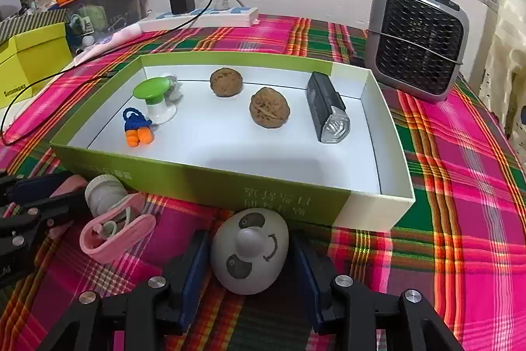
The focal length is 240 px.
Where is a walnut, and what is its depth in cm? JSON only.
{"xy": [269, 108], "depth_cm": 16.7}
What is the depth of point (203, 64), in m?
0.217
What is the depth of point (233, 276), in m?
0.101
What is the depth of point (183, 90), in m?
0.224
